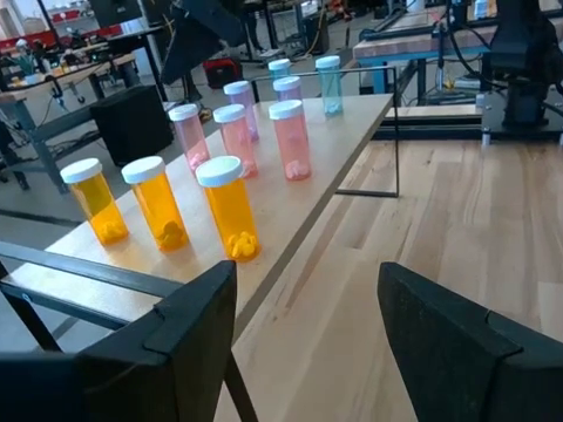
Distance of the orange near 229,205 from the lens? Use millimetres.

218mm

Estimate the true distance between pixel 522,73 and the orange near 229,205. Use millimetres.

588mm

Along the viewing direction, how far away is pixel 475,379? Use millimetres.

64mm

